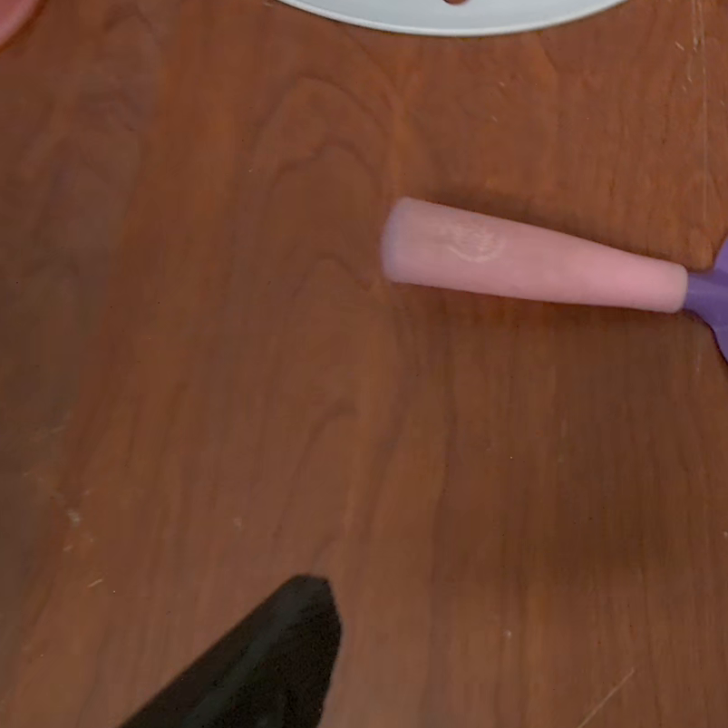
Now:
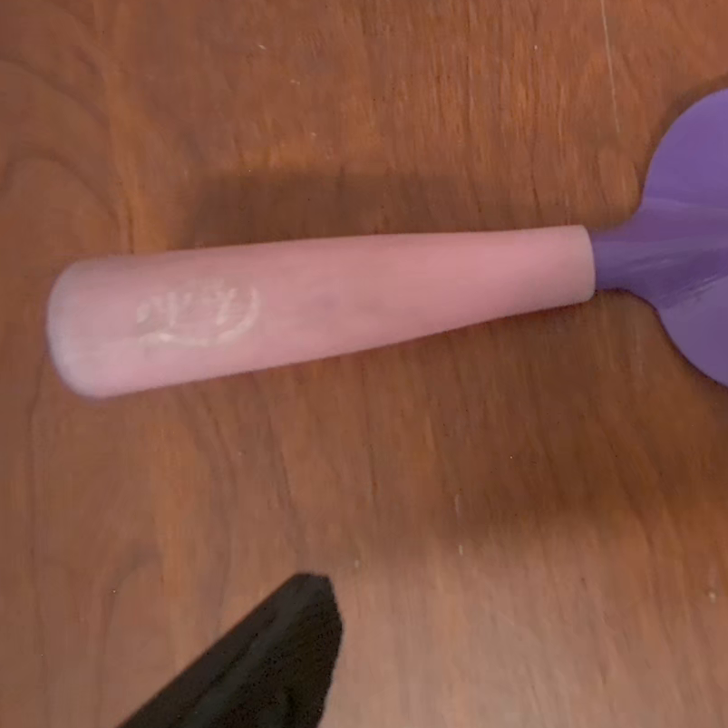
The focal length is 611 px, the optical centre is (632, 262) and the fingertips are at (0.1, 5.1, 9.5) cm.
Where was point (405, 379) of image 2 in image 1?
[543, 337]
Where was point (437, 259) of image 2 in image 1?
[597, 256]
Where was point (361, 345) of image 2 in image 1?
[542, 295]
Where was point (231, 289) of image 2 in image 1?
[490, 234]
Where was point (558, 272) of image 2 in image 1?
[665, 288]
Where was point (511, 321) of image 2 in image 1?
[624, 314]
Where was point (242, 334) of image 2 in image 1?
[489, 260]
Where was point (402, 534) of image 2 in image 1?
[523, 438]
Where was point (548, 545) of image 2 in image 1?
[619, 470]
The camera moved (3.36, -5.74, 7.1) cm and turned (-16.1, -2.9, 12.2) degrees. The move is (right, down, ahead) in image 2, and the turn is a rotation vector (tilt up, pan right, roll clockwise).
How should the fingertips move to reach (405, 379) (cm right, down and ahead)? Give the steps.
In image 1: (543, 337)
Lens distortion: small
Without the rotation = (543, 337) rotated by (16.1, 2.9, -12.2) degrees = (574, 179)
Disparity in y = 179 - 379 = -200 px
Pixels from centre = 179 - 262 = -83 px
Depth = (focal length * move down - pixels from centre * move ahead) / disparity = (611 * (-5.74) - (-83) * 7.1) / (-200) = (-3507.14 - (-589.3)) / (-200) = -2917.84 / (-200) = 14.6 cm
Right of the camera ≈ -5.4 cm
Down from the camera ≈ 2.6 cm
Offset = (right, down, depth) - fingertips = (-5.4, 2.6, 14.6) - (0.1, 5.1, 9.5) = (-5.5, -2.5, 5.1) cm
Would closing now pinch that exact spot? no
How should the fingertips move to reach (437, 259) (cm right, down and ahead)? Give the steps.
In image 1: (597, 256)
Lens distortion: small
Without the rotation = (597, 256) rotated by (16.1, 2.9, -12.2) degrees = (608, 85)
Disparity in y = 85 - 259 = -174 px
Pixels from centre = 85 - 262 = -177 px
Depth = (focal length * move down - pixels from centre * move ahead) / disparity = (611 * (-5.74) - (-177) * 7.1) / (-174) = (-3507.14 - (-1256.7)) / (-174) = -2250.44 / (-174) = 12.9 cm
Right of the camera = (x - centre x) * depth / focal length = (437 - 632) * 12.9 / 611 = -4.1 cm
Down from the camera = (y - centre y) * depth / focal length = (259 - 262) * 12.9 / 611 = -0.1 cm
Offset = (right, down, depth) - fingertips = (-4.1, -0.1, 12.9) - (0.1, 5.1, 9.5) = (-4.2, -5.2, 3.4) cm
Would closing now pinch that exact spot? no
